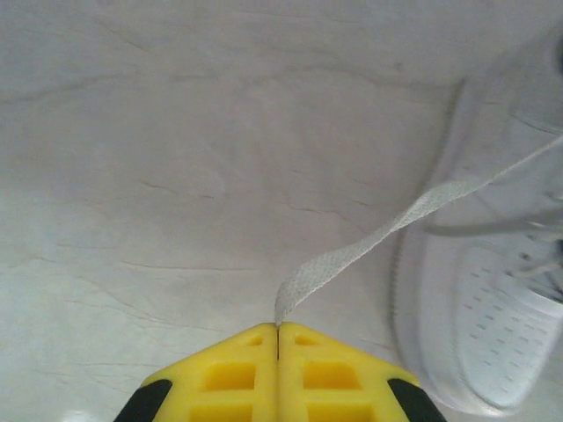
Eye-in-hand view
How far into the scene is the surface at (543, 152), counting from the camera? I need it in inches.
7.9 in.
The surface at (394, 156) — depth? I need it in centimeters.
27.4 cm.
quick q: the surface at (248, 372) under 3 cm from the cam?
No.
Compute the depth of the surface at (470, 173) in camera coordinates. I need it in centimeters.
23.1 cm.
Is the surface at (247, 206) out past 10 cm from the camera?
Yes.
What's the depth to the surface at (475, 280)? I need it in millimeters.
206 mm.
